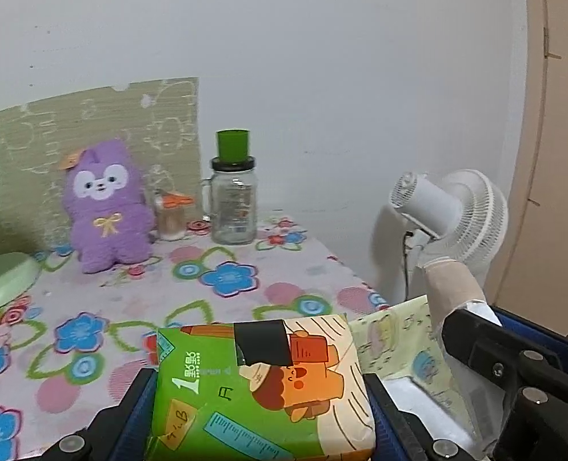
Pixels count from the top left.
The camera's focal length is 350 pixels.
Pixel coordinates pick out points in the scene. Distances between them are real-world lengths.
range the spot at (182, 224) to the spot at (169, 101): 22.9 centimetres.
the spot at (320, 81) → the spot at (188, 12) length: 30.1 centimetres.
the spot at (169, 101) depth estimate: 58.6 centimetres.
further back: the spot at (182, 224) or the spot at (355, 136): The spot at (355, 136).
camera depth of the spot at (188, 12): 53.2 centimetres.
